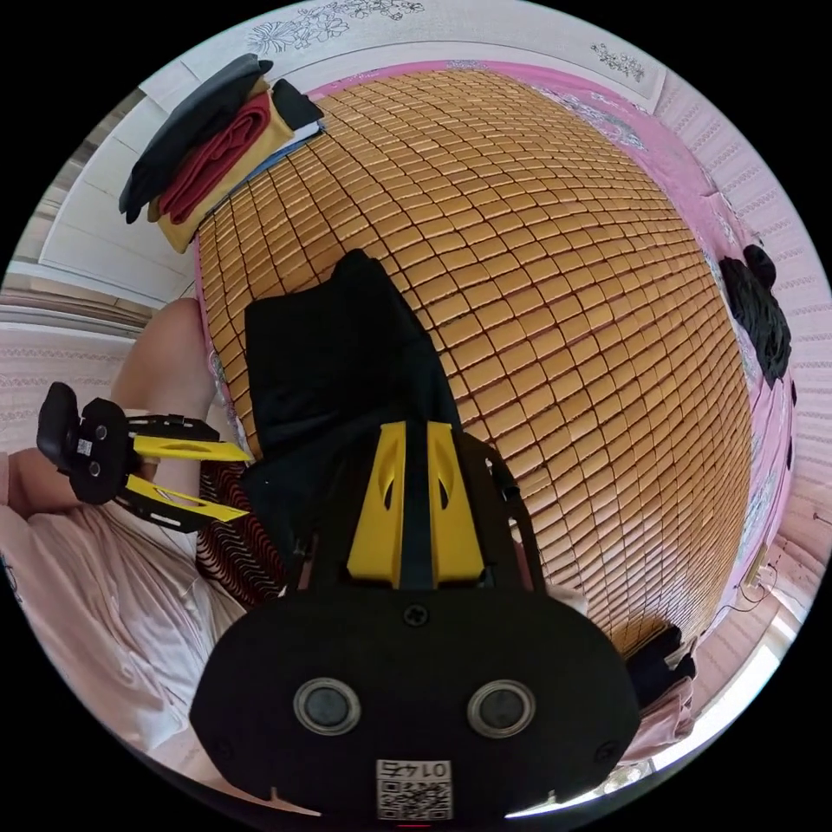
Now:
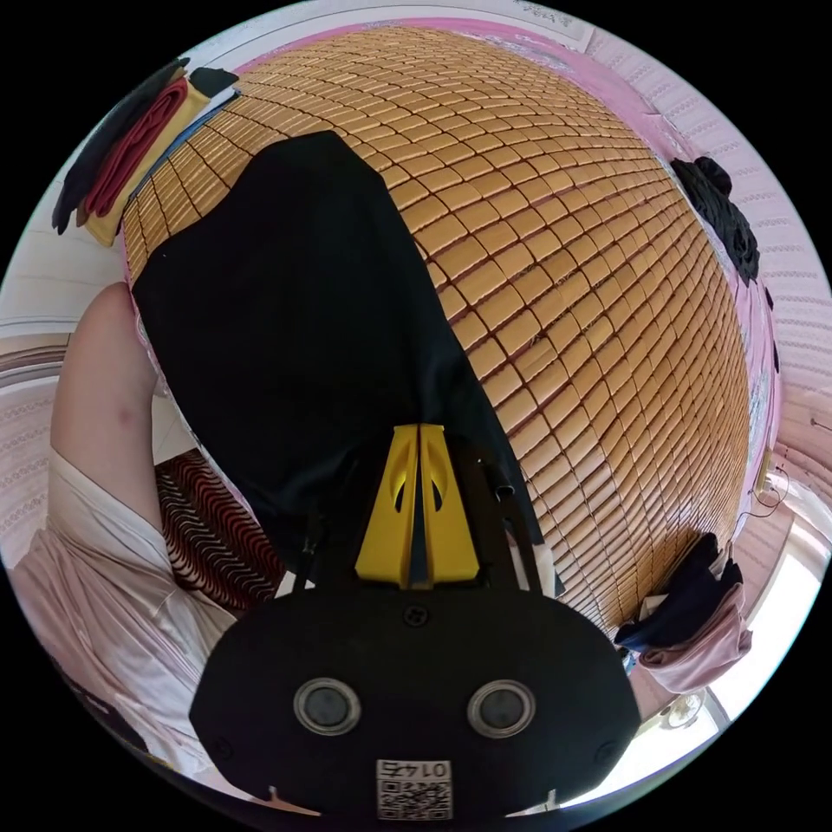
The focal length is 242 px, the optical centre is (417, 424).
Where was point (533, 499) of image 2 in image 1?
hidden
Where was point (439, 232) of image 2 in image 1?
[481, 373]
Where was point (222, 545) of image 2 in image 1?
[244, 547]
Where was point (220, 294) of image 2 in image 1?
[300, 385]
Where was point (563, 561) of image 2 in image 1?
hidden
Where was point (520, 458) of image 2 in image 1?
hidden
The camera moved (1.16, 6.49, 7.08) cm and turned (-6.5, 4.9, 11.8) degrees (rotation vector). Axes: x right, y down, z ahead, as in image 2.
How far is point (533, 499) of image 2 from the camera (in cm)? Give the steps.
Same point in image 1: hidden, so can't triangulate
Estimated depth ≈ 21.2 cm
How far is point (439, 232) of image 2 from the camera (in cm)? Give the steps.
Same point in image 1: (481, 373)
Lens distortion: too large to triangulate
Estimated depth ≈ 15.7 cm
